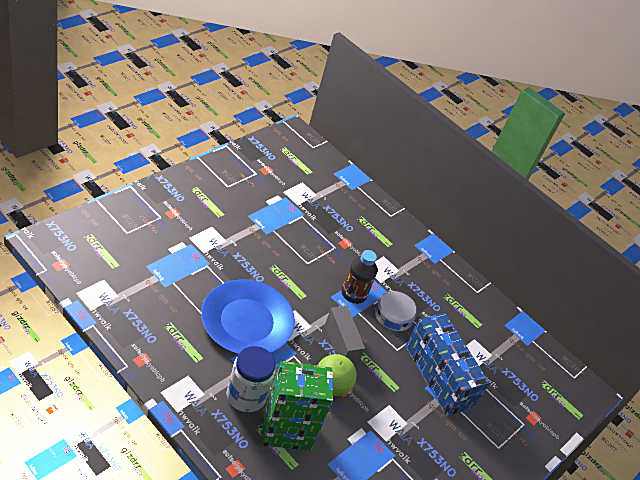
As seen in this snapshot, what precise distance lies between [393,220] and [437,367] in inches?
17.89

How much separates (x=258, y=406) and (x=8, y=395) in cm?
114.6

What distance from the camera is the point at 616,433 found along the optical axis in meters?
2.738

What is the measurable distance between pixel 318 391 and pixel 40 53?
184.7 cm

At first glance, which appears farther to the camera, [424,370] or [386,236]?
[386,236]

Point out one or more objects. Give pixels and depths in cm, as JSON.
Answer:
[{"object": "jar", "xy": [251, 379], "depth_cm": 144.1}, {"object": "can", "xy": [395, 311], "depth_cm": 171.6}]

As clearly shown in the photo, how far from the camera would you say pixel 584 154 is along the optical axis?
377.0 centimetres

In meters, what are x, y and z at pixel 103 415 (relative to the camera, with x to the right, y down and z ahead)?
(-0.617, 0.500, 2.373)

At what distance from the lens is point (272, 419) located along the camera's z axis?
141.6 cm

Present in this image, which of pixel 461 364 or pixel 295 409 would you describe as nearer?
pixel 295 409

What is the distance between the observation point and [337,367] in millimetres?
1543

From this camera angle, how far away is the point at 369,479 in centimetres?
148.2

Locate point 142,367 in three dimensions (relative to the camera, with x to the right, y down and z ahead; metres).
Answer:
(-0.327, 0.235, 1.534)

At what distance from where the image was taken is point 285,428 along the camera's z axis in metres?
1.437

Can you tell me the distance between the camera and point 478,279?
6.178ft

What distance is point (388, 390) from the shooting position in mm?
1622

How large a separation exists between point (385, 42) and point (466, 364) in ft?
8.470

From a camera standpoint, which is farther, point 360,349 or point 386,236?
point 386,236
